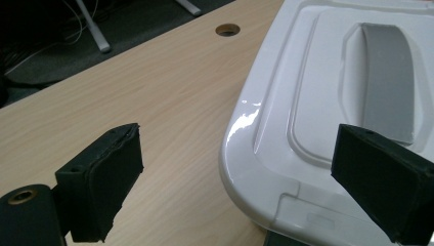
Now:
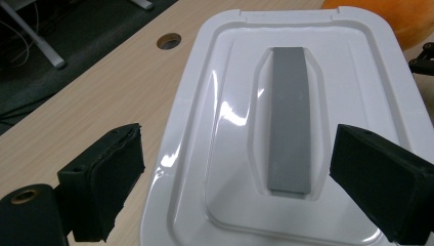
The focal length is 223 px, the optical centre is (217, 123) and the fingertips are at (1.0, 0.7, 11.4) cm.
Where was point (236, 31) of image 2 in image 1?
[321, 8]
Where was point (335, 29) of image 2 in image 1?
[430, 16]
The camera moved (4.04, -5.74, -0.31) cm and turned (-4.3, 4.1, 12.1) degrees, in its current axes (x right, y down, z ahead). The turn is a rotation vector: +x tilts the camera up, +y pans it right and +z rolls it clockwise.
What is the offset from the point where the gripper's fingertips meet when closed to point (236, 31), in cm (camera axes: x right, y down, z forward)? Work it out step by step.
In image 1: (321, 8)
Lens distortion: small
Without the rotation = (321, 8) rotated by (4.3, -4.1, -12.1) degrees = (278, -29)
Disparity in y = -29 - 31 = -60 px
Pixels from centre = -29 - 123 = -152 px
Depth = (focal length * move down - pixels from centre * move ahead) / disparity = (223 * (-5.74) - (-152) * (-0.31)) / (-60) = (-1280.02 - 47.12) / (-60) = -1327.14 / (-60) = 22.1 cm
Right of the camera = (x - centre x) * depth / focal length = (236 - 217) * 22.1 / 223 = 1.9 cm
Down from the camera = (y - centre y) * depth / focal length = (31 - 123) * 22.1 / 223 = -9.1 cm
Offset = (right, down, depth) - fingertips = (1.9, -9.1, 22.1) - (1.0, 0.7, 11.4) = (0.9, -9.8, 10.7) cm
Between the fingers? no
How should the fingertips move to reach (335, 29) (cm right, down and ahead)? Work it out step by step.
In image 1: (430, 16)
Lens distortion: small
Without the rotation = (430, 16) rotated by (4.3, -4.1, -12.1) degrees = (382, -39)
Disparity in y = -39 - 29 = -68 px
Pixels from centre = -39 - 123 = -162 px
Depth = (focal length * move down - pixels from centre * move ahead) / disparity = (223 * (-5.74) - (-162) * (-0.31)) / (-68) = (-1280.02 - 50.22) / (-68) = -1330.24 / (-68) = 19.6 cm
Right of the camera = (x - centre x) * depth / focal length = (335 - 217) * 19.6 / 223 = 10.4 cm
Down from the camera = (y - centre y) * depth / focal length = (29 - 123) * 19.6 / 223 = -8.3 cm
Offset = (right, down, depth) - fingertips = (10.4, -8.3, 19.6) - (1.0, 0.7, 11.4) = (9.4, -9.0, 8.2) cm
Between the fingers? no
